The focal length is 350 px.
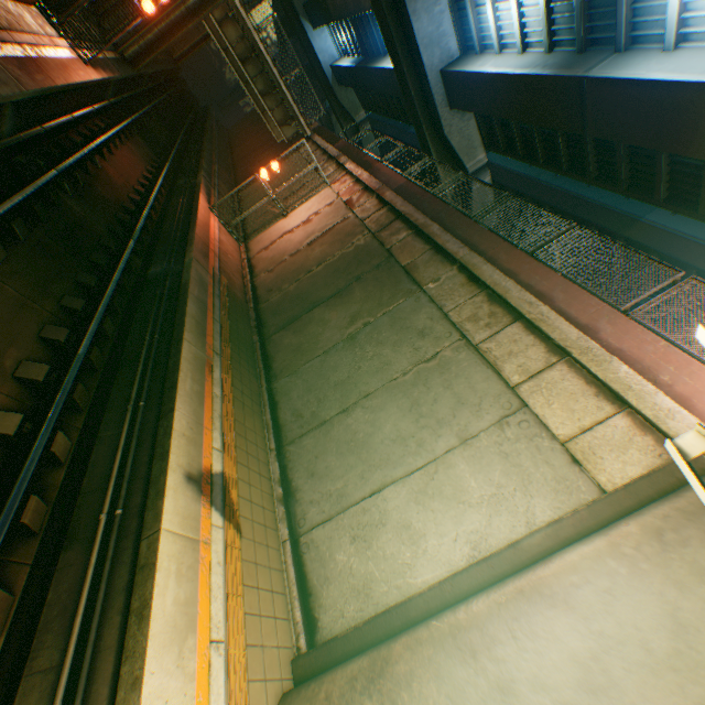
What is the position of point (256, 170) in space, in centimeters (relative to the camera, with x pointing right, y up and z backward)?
(-668, 1264, -2444)

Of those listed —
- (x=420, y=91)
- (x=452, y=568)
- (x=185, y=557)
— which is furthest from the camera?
(x=420, y=91)

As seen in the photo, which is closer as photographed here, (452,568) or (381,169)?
(452,568)

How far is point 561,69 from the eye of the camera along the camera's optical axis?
1318 cm

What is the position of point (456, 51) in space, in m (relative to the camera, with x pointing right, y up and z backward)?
(5.76, 16.68, -19.52)

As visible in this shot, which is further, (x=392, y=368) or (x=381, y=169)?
(x=381, y=169)

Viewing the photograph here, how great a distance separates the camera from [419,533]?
17.8 ft

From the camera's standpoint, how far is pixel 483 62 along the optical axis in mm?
17500

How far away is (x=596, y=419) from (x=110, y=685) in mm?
6580

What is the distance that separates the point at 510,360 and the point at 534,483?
2188mm

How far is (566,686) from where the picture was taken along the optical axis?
10.7ft

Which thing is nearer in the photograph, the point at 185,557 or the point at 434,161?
the point at 185,557

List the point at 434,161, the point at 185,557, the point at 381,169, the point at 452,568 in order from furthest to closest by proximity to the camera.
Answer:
1. the point at 381,169
2. the point at 434,161
3. the point at 452,568
4. the point at 185,557

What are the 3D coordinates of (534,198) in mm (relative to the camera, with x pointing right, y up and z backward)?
(11120, 9373, -21500)

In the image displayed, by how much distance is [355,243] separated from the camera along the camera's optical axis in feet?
38.4

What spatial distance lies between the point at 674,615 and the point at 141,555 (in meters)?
5.54

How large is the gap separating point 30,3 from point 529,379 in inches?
639

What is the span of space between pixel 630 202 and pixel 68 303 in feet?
76.5

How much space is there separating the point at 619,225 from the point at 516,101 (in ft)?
25.5

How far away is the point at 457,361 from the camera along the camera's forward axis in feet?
22.9

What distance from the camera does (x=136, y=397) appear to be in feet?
20.6

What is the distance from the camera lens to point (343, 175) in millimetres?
15859

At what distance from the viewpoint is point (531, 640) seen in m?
3.54
